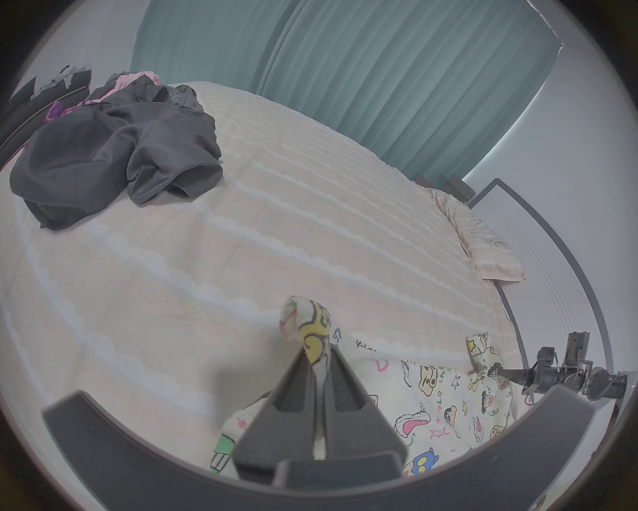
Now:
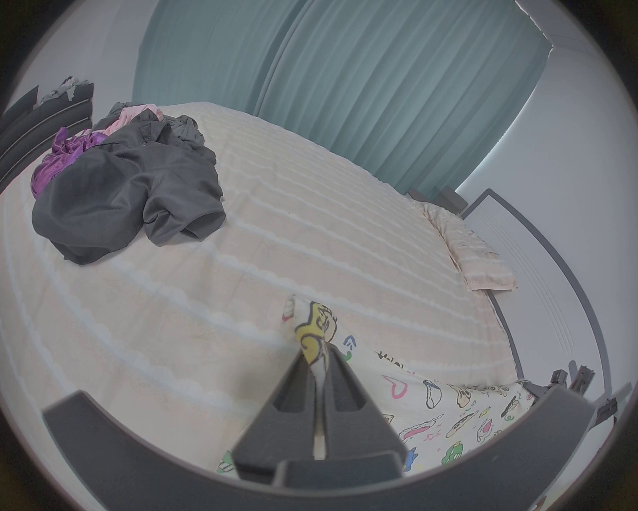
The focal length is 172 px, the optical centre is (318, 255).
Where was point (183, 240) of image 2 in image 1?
[171, 200]
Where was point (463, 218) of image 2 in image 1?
[470, 206]
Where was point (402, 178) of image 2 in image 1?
[409, 163]
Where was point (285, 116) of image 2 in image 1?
[287, 101]
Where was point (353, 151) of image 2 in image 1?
[358, 135]
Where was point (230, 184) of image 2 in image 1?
[230, 148]
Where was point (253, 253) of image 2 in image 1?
[254, 217]
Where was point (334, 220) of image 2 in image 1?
[345, 192]
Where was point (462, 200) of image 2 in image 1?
[469, 189]
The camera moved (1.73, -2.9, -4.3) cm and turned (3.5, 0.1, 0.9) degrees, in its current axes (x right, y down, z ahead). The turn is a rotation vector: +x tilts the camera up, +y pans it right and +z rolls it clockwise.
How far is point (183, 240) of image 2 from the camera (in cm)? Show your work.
Match in image 1: (171, 200)
Lens distortion: too large to triangulate
Depth by eye ≈ 19.6 cm
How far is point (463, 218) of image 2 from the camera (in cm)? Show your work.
Match in image 1: (470, 206)
Lens distortion: too large to triangulate
Depth by eye ≈ 104.4 cm
